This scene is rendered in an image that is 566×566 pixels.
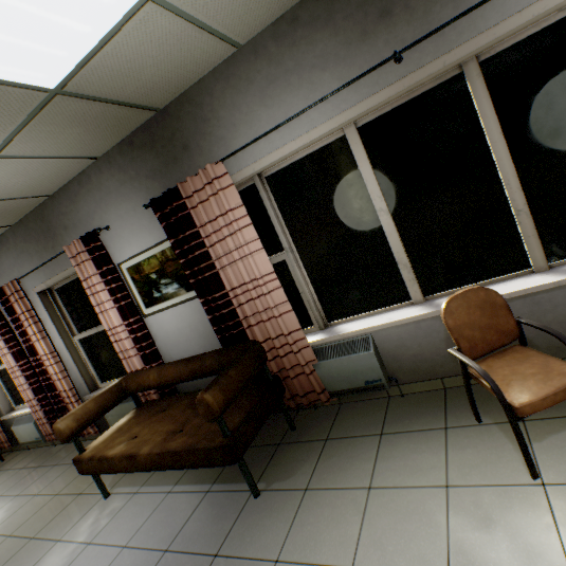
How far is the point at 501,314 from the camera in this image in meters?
2.22

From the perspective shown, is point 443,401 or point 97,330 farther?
point 97,330

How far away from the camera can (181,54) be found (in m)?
2.47

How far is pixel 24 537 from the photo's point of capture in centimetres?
373

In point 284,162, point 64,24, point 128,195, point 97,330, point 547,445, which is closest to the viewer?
point 64,24

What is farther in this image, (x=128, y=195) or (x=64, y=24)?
(x=128, y=195)

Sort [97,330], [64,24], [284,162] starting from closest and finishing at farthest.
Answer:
1. [64,24]
2. [284,162]
3. [97,330]

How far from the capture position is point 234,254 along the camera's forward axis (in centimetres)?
316

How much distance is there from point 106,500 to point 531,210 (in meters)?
4.73

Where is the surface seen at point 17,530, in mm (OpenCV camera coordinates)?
(-2823, 2629, 3949)

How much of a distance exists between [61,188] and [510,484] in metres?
5.01

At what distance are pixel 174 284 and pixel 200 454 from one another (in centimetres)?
182

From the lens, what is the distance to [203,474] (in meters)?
3.35

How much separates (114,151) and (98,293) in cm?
166

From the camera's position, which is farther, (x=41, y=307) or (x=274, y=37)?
(x=41, y=307)

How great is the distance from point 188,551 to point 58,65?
336 cm

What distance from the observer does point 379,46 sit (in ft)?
7.50

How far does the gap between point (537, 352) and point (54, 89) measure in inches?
144

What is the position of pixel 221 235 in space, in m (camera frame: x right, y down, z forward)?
(-0.57, -0.46, 3.22)

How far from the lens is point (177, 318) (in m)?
4.01

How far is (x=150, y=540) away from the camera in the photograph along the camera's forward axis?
2.84m

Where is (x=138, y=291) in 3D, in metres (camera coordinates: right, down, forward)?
(-1.70, 0.08, 4.12)

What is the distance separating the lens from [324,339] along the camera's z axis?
315cm
